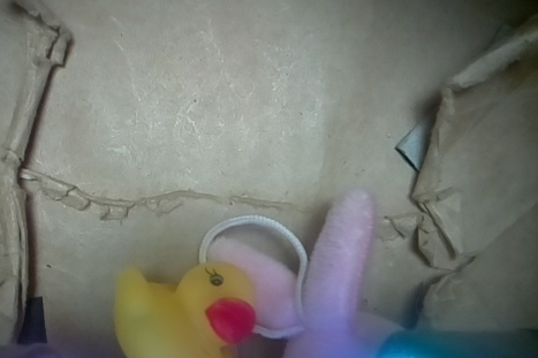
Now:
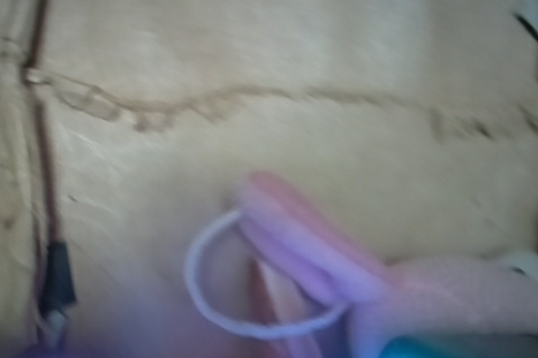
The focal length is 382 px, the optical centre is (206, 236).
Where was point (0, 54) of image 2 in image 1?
[2, 158]
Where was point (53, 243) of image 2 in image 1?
[31, 298]
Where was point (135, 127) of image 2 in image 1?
[100, 216]
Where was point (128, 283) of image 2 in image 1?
[88, 332]
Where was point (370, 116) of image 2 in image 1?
[275, 220]
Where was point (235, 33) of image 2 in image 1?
[179, 153]
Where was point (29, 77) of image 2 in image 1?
[22, 175]
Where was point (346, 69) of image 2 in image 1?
[259, 185]
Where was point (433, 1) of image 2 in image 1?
[329, 136]
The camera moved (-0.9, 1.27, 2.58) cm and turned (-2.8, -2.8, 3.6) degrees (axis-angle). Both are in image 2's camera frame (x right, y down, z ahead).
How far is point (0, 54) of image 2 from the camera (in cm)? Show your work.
Match in image 1: (2, 158)
Lens distortion: too large to triangulate
Estimated depth ≈ 7.0 cm
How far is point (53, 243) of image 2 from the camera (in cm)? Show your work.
Match in image 1: (31, 298)
Lens distortion: small
Without the rotation = (31, 298) rotated by (2.8, 2.8, -3.6) degrees = (58, 288)
Shift in y = 288 - 243 = 45 px
Pixels from centre = 288 - 236 = 52 px
Depth = (focal length * move down - pixels from centre * move ahead) / shift = (382 * 1.27 - 52 * 2.58) / 45 = (485.14 - 134.16) / 45 = 350.98 / 45 = 7.8 cm
